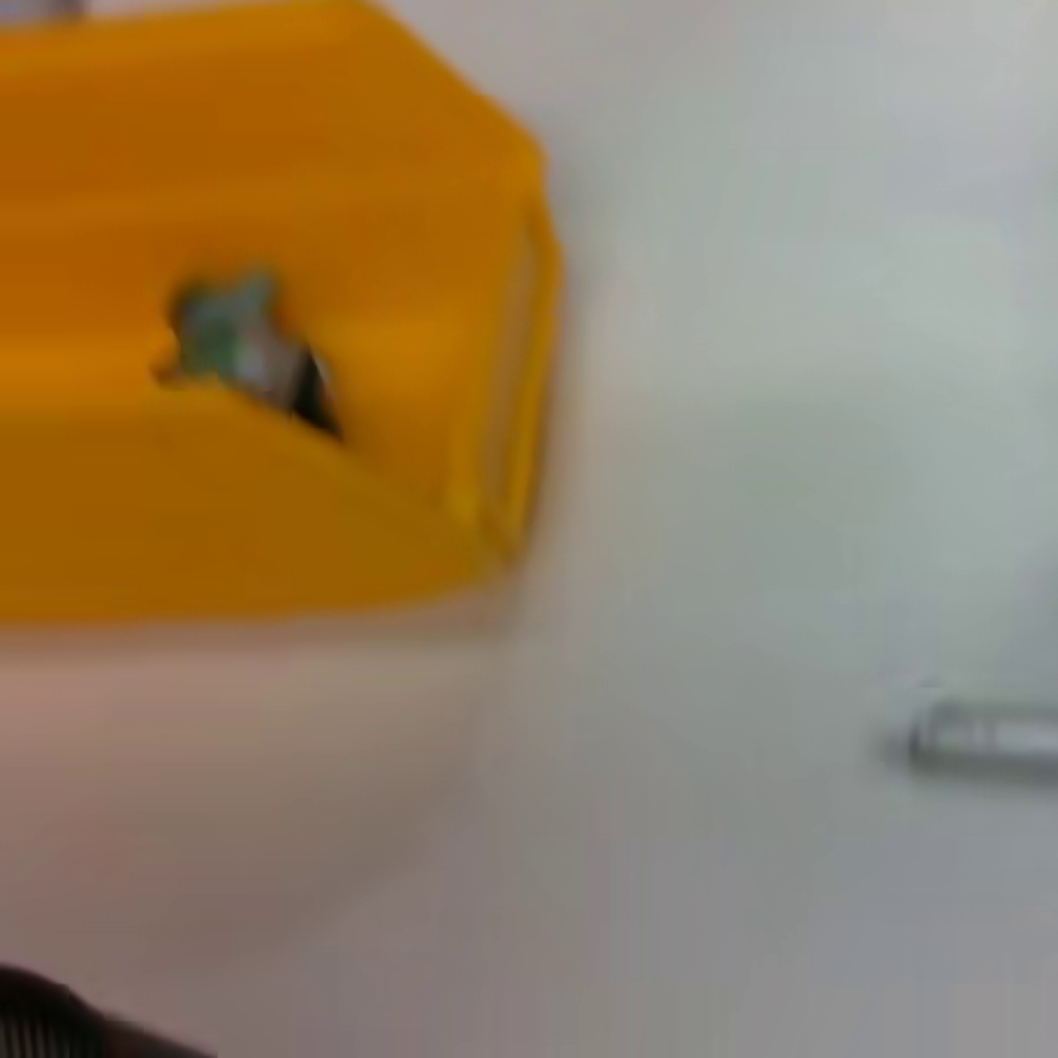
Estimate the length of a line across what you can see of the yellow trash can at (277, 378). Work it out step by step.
Actual size ≈ 16.2 cm
Endpoints: (277, 1), (277, 612)
Size in the image = 612 - 1 = 611 px
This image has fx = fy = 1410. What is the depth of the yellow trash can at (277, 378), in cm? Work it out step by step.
Distance from the camera = focal length * actual size / size in the image = 1410 * 16.2 / 611 = 37.4 cm
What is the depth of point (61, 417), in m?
0.303
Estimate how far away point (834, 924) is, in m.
0.328
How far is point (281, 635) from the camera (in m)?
0.401
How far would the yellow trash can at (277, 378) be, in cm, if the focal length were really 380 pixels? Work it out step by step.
Distance from the camera = focal length * actual size / size in the image = 380 * 16.2 / 611 = 10.1 cm
